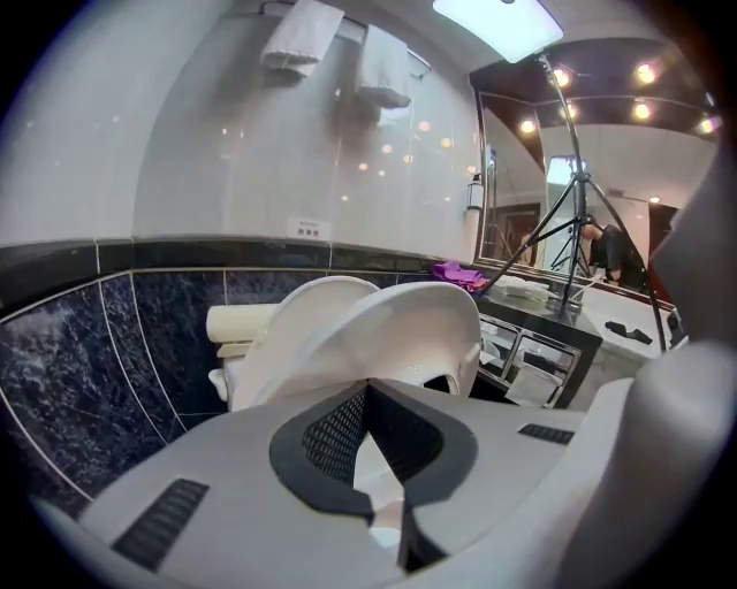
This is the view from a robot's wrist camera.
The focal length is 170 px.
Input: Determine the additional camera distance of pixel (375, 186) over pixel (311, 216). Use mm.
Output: approx. 58 mm
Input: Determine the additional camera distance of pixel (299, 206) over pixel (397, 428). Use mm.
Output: approx. 277 mm
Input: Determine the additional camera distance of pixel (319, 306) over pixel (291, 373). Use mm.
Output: approx. 154 mm
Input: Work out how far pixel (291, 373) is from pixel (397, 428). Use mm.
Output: approx. 62 mm
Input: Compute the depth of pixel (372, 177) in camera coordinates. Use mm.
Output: approx. 417 mm
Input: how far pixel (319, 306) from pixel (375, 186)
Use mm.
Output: approx. 373 mm
